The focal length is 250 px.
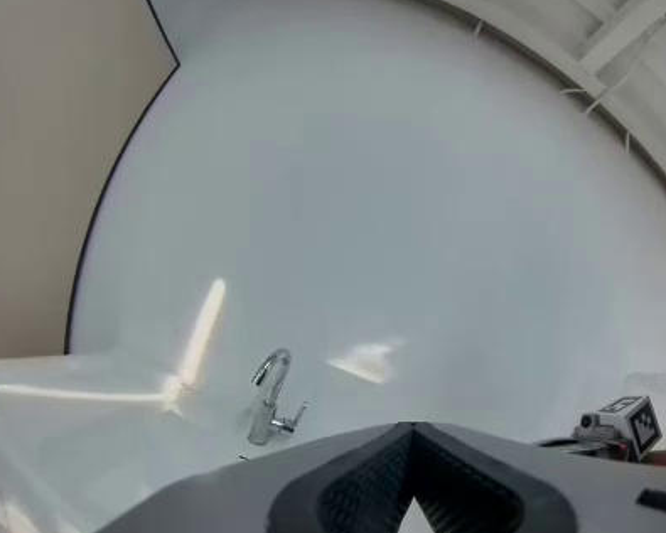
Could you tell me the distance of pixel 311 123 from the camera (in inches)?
34.04

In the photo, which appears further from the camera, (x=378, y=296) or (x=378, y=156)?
(x=378, y=156)

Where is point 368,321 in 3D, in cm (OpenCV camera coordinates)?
(9.6, 15.4, 70.8)

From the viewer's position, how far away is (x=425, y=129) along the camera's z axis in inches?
33.73

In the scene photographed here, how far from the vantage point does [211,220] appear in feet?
2.613

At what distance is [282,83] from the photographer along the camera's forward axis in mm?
915

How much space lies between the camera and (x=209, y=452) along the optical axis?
2.023ft

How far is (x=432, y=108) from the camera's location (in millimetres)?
882

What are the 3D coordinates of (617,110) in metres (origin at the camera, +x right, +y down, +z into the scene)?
(1.445, -0.969, 0.747)

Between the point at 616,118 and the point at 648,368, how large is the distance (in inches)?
56.98

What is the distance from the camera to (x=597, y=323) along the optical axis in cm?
65.3

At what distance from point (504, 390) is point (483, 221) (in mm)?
585

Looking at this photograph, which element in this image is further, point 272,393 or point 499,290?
point 499,290

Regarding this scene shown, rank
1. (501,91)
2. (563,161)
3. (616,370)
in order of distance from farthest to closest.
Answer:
(501,91), (563,161), (616,370)

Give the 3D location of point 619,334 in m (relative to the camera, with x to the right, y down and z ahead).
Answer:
(1.218, 0.270, 0.630)

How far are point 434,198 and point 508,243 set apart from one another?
1.015 feet

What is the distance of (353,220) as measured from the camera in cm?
77.9

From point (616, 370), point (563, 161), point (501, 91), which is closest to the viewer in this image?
point (616, 370)

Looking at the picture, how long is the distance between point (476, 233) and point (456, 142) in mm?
371

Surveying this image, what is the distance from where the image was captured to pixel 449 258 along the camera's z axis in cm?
74.1

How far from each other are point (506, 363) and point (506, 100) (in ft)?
3.823

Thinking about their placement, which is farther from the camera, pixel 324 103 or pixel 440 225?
pixel 324 103

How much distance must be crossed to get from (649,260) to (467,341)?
1.292m
